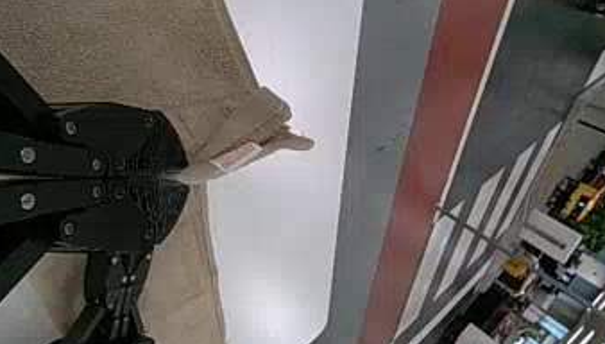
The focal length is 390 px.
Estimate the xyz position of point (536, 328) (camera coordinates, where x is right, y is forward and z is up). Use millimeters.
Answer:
(5611, 8967, -3765)

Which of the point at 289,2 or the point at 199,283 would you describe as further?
the point at 199,283

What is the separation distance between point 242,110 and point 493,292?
9.164m

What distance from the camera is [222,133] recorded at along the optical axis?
0.385 meters

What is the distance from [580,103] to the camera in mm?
5496

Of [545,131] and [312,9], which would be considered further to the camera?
[545,131]

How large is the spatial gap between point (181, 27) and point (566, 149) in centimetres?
787.1

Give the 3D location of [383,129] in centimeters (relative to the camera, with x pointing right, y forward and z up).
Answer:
(49.8, 235.1, 25.6)

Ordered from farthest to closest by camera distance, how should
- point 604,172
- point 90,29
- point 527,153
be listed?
point 604,172 > point 527,153 > point 90,29

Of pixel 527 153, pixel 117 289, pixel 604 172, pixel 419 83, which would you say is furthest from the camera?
pixel 604 172

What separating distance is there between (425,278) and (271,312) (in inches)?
169.64

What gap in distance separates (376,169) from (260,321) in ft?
6.420

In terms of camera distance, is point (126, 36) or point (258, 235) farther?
point (258, 235)

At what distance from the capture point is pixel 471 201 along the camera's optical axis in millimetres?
4249

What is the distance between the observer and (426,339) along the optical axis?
6.270 meters

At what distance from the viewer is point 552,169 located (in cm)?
652.6

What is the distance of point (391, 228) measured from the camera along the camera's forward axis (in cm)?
316.4

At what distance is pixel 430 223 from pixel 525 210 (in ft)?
13.259

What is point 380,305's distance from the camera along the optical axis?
12.868ft

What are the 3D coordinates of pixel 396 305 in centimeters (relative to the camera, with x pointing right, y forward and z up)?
(106.4, 431.2, -150.8)

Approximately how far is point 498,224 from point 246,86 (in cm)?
625.1

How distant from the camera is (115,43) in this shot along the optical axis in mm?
303

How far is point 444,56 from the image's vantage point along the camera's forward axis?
2.402 m
